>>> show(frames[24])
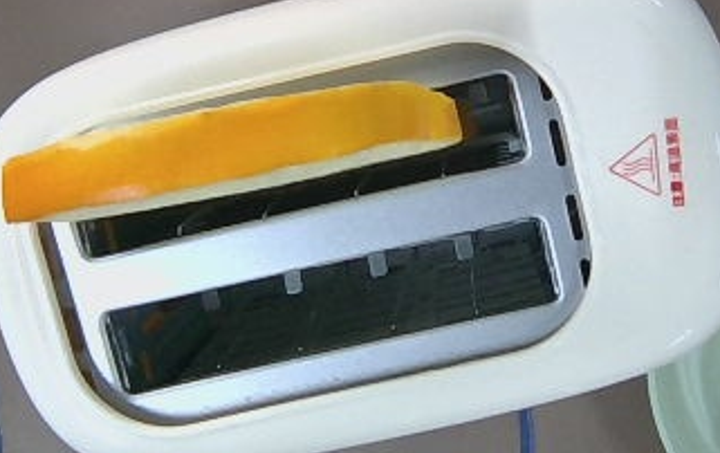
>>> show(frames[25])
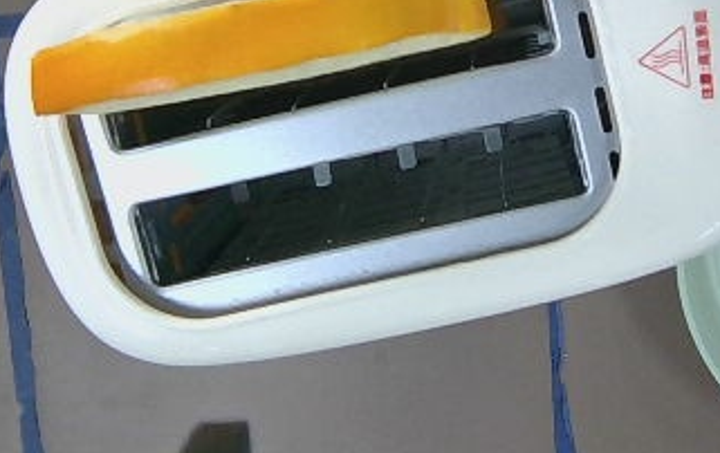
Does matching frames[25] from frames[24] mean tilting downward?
yes
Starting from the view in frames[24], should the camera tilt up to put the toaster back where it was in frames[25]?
no
